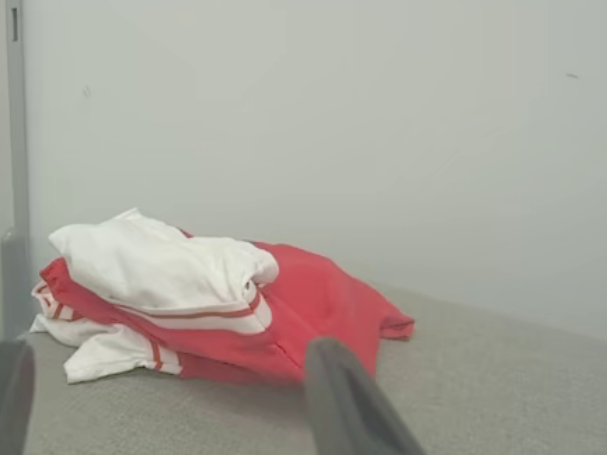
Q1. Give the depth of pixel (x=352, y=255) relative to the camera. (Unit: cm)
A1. 76.2 cm from the camera.

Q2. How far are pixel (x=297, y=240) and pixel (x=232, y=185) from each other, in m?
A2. Close to 0.098 m.

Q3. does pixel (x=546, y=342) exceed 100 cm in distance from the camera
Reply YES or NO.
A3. NO

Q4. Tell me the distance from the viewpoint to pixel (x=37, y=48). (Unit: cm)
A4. It's 83.4 cm away.

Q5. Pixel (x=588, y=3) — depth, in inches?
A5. Close to 25.0 in.

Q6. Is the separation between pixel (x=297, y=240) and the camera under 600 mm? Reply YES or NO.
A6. NO

